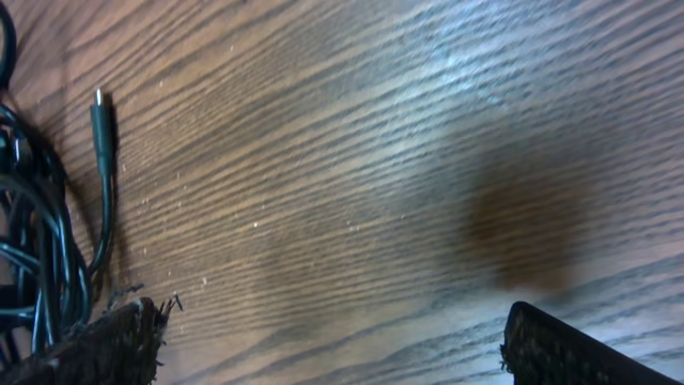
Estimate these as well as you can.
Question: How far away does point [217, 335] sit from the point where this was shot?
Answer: 165 millimetres

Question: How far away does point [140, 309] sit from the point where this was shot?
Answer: 83 millimetres

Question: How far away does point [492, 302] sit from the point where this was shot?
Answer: 117 millimetres

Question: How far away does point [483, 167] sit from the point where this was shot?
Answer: 111 millimetres

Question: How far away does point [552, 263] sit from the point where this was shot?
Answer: 108 millimetres

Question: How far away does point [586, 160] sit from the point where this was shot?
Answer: 101 millimetres

